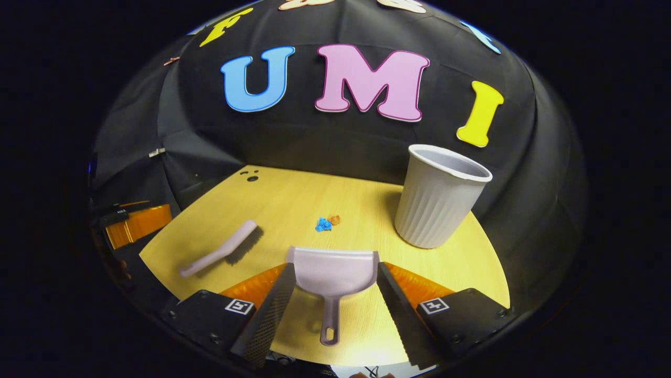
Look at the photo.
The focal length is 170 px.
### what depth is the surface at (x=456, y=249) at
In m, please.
Depth: 0.372 m.

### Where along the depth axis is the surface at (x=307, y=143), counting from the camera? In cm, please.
67.3 cm, roughly.

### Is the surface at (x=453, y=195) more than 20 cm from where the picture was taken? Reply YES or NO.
YES

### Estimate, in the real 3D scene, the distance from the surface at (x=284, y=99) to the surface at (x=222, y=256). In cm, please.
roughly 64.5 cm

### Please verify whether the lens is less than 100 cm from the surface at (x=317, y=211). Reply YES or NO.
YES

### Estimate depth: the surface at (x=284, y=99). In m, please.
Estimated at 0.553 m.

